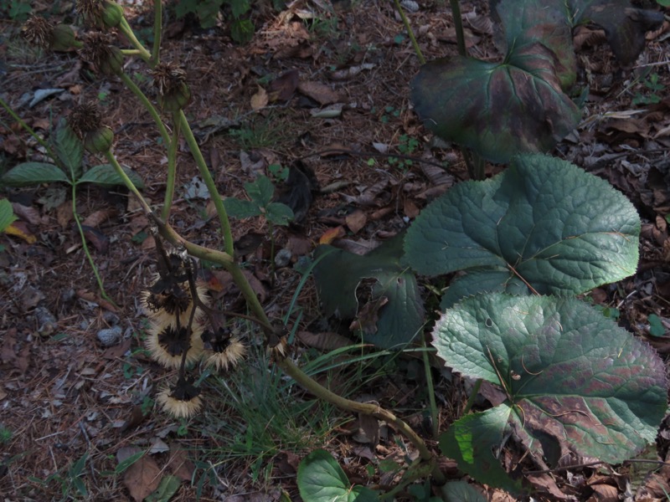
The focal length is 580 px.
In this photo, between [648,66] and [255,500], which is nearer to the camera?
[255,500]

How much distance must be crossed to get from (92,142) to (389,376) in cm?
134

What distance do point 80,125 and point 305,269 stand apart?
128 centimetres

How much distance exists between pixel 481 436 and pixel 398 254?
2.88ft

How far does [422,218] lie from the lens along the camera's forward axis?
1.91 meters

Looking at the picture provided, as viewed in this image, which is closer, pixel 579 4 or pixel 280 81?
pixel 579 4

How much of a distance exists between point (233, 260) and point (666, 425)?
155 cm

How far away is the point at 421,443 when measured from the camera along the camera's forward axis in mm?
1737

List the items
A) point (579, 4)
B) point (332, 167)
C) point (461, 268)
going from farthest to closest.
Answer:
point (332, 167), point (579, 4), point (461, 268)

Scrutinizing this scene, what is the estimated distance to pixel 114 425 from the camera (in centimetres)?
210

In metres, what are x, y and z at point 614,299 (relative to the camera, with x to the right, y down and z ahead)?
(1.08, 0.19, 2.24)

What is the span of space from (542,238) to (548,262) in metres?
0.08

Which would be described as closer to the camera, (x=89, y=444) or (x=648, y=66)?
(x=89, y=444)

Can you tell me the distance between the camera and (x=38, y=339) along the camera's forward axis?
2.35 m

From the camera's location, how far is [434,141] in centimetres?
278

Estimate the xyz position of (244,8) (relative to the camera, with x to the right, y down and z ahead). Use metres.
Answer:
(-0.48, -1.28, 3.05)

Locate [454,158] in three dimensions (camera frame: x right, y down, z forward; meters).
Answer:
(0.57, -0.44, 2.76)

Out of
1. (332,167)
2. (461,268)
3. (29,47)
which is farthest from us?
(29,47)

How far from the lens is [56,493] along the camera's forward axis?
1.94m

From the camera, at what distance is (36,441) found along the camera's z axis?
2.08 m

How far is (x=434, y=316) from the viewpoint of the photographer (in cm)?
217

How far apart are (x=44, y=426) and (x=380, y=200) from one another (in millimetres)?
1628

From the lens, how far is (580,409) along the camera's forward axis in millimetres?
1356
